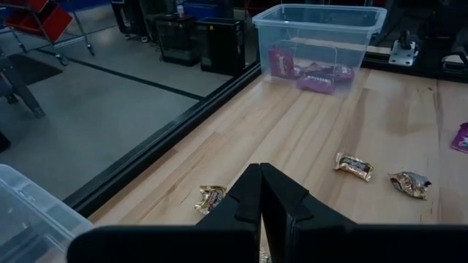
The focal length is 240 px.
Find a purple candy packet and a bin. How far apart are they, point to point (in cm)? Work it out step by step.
Purple candy packet: pixel (319, 84), depth ≈ 52.6 cm
Bin: pixel (314, 36), depth ≈ 46.2 cm
Difference in the image plane ≈ 8.7 cm
Depth difference = 52.6 − 46.2 = 6.4 cm
Total distance = √(difference in the image plane² + depth difference²) = √(8.7² + 6.4²) = 10.8 cm
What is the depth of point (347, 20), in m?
0.55
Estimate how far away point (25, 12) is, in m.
2.95
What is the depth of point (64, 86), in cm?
262.2
